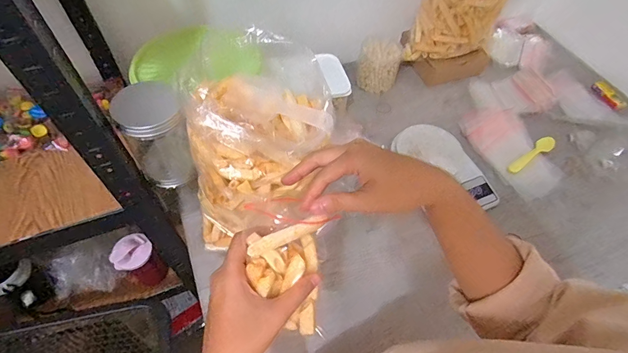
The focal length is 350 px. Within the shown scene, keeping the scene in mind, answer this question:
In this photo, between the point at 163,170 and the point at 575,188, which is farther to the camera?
the point at 575,188

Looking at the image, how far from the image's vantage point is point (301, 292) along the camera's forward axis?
1.027ft

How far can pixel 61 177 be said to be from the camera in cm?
56.3

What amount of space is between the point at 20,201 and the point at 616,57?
125.7 cm

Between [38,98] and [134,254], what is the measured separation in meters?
0.454

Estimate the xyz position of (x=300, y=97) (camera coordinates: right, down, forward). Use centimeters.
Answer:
(-1.8, -10.5, 47.0)

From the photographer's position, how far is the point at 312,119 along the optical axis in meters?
0.423

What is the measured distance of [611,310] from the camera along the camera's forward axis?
10.57 inches

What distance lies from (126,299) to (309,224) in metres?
0.699

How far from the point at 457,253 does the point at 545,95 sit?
0.679 metres

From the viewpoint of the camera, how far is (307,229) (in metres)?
0.308

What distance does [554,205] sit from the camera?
2.210ft

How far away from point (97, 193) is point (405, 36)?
76.4 centimetres

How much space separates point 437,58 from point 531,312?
25.76 inches

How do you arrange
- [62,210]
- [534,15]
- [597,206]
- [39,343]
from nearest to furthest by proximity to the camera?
[62,210] → [597,206] → [39,343] → [534,15]

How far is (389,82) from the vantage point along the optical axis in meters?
0.814

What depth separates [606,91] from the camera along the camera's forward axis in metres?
0.890

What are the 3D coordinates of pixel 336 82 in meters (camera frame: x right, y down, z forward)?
(0.047, -0.196, 0.731)

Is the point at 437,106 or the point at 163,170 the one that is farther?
the point at 437,106

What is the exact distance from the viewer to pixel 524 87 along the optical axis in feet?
2.707

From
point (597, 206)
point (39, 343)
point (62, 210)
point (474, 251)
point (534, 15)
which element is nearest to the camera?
point (474, 251)

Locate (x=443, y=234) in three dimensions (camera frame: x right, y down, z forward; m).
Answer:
(0.124, 0.056, 0.337)

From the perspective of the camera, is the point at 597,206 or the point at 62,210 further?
the point at 597,206
